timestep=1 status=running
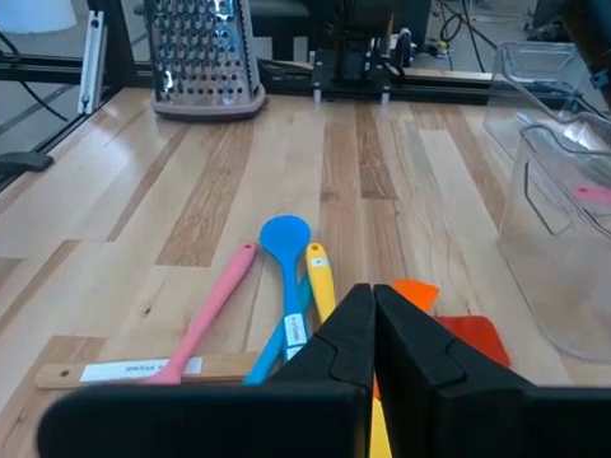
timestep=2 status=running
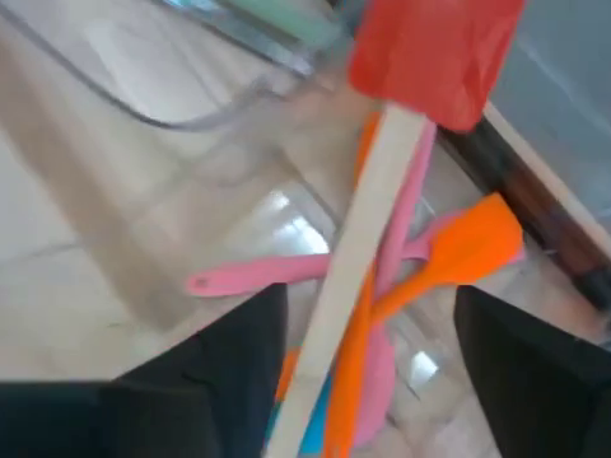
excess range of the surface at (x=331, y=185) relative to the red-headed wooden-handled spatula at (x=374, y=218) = 0.077 m
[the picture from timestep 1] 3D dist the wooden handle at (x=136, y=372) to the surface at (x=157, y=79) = 0.439 m
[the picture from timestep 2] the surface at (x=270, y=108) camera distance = 0.273 m
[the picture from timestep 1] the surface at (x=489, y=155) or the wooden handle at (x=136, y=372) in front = the wooden handle at (x=136, y=372)
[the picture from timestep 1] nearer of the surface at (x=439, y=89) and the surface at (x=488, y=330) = the surface at (x=488, y=330)
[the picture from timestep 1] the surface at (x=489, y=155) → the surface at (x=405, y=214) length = 0.187 m
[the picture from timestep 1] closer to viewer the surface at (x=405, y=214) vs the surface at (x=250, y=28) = the surface at (x=405, y=214)
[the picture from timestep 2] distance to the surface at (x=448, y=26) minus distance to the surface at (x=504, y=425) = 0.089 m
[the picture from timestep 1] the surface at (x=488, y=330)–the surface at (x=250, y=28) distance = 0.492 m
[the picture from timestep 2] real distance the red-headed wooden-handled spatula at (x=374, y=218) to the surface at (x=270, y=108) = 0.126 m
